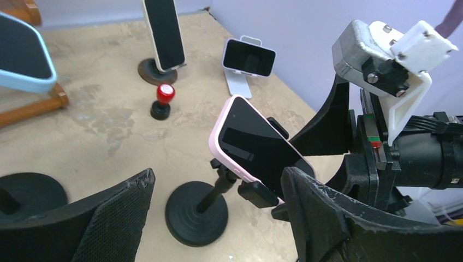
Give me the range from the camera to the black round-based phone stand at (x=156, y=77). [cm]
Its depth is about 54.6 centimetres.
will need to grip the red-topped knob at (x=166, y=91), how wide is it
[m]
It measures about 0.033 metres.
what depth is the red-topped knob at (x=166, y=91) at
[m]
Close to 0.446 metres.
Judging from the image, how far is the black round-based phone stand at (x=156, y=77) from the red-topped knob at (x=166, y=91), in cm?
Roughly 12.3 centimetres in a straight line.
